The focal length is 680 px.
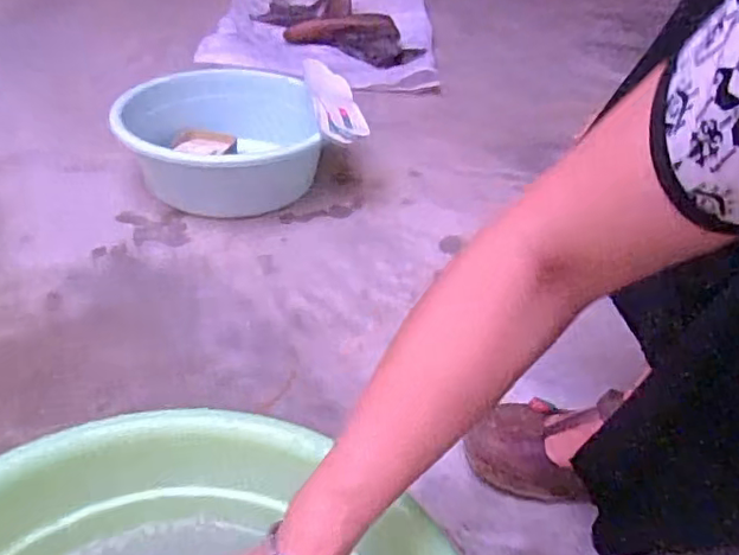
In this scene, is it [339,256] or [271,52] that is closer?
[339,256]

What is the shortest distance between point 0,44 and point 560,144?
1376 millimetres

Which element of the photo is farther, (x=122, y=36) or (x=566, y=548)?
(x=122, y=36)

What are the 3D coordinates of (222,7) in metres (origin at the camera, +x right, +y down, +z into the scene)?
(-0.458, -0.838, 2.107)

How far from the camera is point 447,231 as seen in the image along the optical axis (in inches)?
37.91

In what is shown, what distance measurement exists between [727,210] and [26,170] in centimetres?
102.2

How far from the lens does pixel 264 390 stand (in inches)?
26.75

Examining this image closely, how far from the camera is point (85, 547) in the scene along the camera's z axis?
481 millimetres

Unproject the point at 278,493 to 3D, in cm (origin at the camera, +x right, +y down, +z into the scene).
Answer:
(-6.7, 15.9, 49.8)

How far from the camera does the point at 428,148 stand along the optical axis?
3.859 feet

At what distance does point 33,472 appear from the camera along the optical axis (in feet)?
1.48

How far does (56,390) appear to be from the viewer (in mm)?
667

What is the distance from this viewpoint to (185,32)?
1968mm

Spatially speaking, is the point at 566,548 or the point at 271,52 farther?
the point at 271,52

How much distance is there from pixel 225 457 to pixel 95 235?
521mm

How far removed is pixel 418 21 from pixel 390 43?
0.803ft

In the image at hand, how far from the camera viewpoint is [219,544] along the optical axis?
0.50 meters

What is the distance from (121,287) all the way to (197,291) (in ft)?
0.30

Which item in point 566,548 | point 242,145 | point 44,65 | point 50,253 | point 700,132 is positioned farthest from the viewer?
point 44,65

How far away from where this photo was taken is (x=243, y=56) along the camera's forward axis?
4.829 ft

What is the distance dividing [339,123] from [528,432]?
0.52 m

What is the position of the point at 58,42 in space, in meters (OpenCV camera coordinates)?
(-0.807, -0.611, 1.763)

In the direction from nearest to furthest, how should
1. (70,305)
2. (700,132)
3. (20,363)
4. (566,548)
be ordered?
(700,132) < (566,548) < (20,363) < (70,305)
